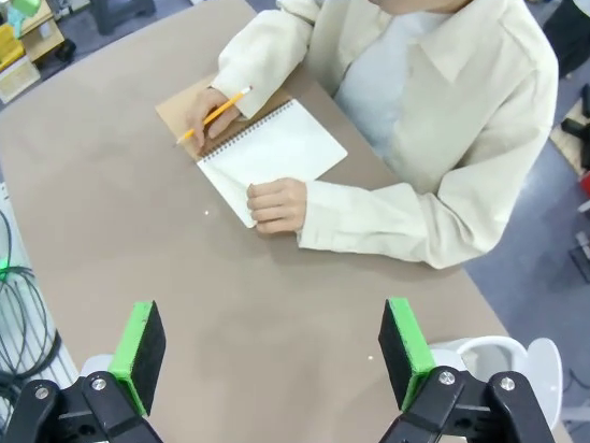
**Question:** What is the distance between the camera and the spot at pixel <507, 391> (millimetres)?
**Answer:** It's roughly 90 mm from the lens.

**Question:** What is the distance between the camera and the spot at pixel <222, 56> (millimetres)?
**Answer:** It's roughly 638 mm from the lens.

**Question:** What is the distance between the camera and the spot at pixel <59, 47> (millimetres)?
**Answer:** It's roughly 1592 mm from the lens.

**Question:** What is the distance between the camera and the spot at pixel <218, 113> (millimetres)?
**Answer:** It's roughly 584 mm from the lens.

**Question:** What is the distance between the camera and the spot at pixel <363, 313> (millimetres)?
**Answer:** It's roughly 559 mm from the lens.

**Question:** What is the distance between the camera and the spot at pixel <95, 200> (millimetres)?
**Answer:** It's roughly 577 mm from the lens.

